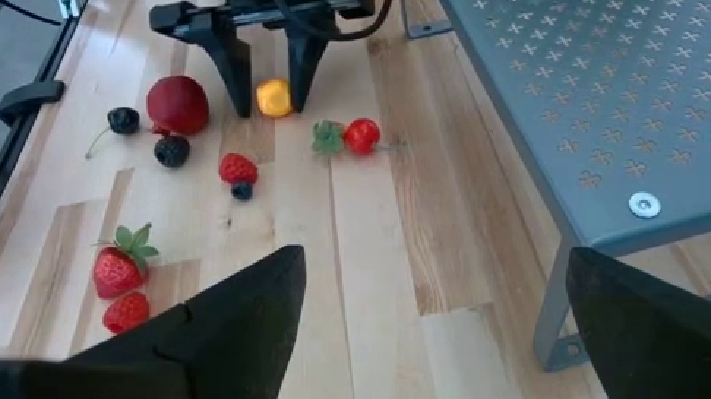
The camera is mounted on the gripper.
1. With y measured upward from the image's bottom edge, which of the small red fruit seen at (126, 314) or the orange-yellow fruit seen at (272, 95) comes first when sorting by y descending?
the orange-yellow fruit
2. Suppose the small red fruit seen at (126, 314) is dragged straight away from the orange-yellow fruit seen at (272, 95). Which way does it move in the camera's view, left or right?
left
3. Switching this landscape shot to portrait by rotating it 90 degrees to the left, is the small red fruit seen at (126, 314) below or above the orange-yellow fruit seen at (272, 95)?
below
